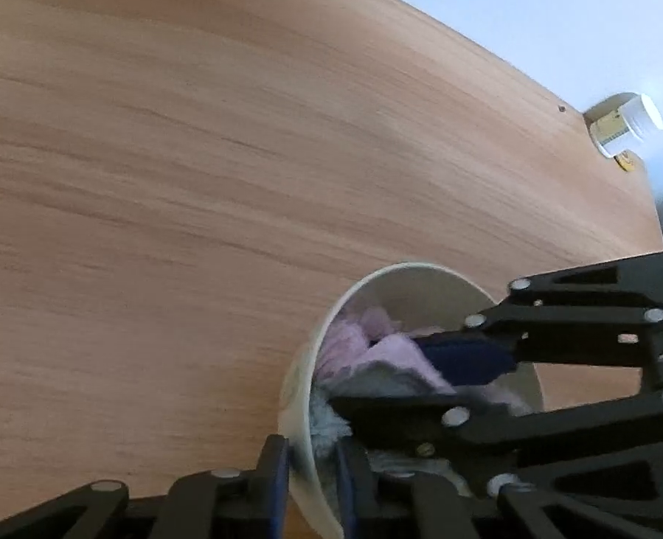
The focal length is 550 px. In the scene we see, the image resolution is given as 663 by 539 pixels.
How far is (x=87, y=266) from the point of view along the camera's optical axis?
20.4 cm

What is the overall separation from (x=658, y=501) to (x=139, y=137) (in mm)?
237

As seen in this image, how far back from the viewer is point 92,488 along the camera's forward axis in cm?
9.0

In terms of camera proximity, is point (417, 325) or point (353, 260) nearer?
point (417, 325)

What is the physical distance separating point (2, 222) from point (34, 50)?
0.091 meters

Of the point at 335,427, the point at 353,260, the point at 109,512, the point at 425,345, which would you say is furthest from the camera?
the point at 353,260

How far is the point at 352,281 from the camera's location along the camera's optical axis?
10.76 inches

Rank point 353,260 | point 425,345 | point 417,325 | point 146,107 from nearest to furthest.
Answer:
point 425,345
point 417,325
point 146,107
point 353,260

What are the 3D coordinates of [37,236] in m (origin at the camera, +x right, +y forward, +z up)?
(-0.115, 0.195, 0.014)

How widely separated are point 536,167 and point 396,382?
1.020ft

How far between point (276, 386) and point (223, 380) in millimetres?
24

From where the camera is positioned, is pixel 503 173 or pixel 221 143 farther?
pixel 503 173

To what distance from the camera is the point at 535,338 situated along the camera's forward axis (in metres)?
0.179

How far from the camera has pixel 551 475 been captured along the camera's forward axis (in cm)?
12.0

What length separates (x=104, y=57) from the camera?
23.9 centimetres

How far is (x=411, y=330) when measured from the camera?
0.209 metres

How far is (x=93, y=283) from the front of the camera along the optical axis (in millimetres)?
203

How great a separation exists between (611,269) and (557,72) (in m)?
0.341

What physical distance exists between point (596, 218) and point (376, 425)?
0.378 m

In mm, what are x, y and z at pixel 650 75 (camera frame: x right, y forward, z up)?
(306, 445, 190)

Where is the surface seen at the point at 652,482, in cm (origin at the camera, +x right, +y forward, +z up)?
(7.4, 10.5, -4.7)

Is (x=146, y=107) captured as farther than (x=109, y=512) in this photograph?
Yes

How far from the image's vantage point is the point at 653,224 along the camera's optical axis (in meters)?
0.529
